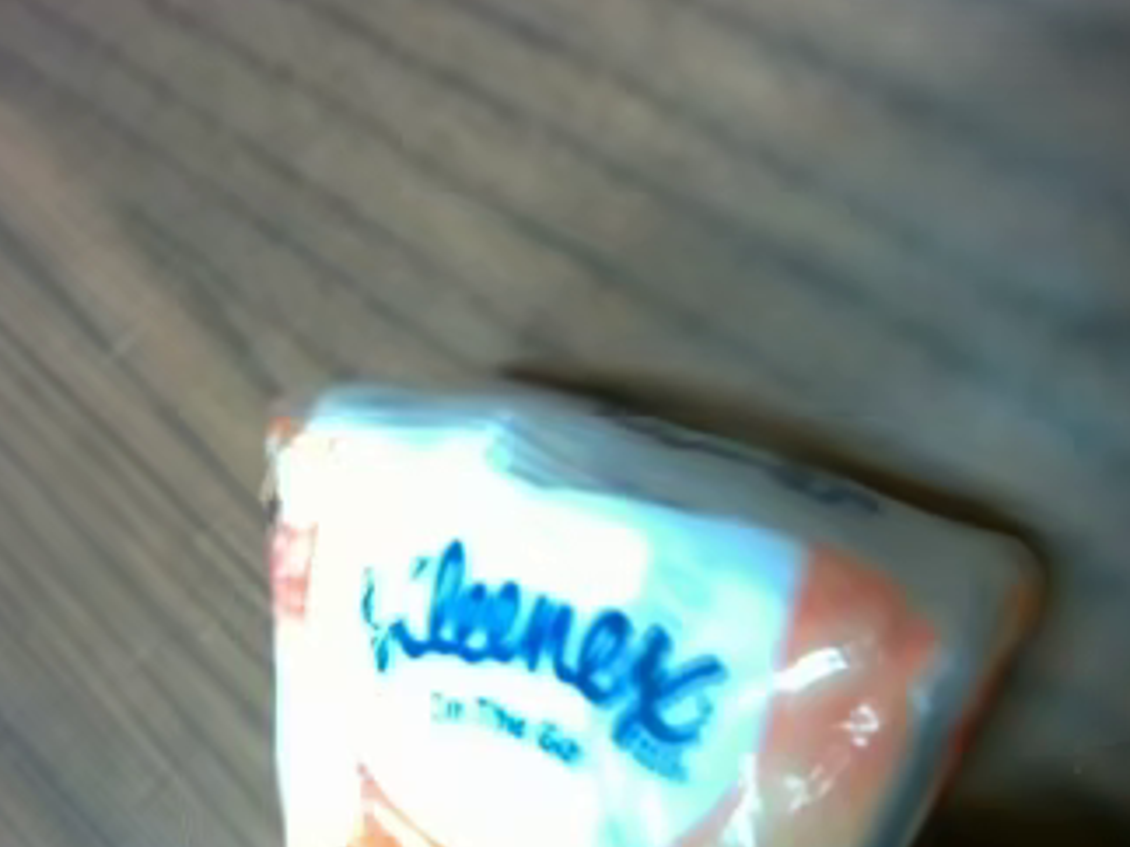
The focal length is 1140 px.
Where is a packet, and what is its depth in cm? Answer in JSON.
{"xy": [645, 649], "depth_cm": 7.5}
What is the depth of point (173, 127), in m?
0.12
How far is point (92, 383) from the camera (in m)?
0.13
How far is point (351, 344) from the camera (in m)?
0.11
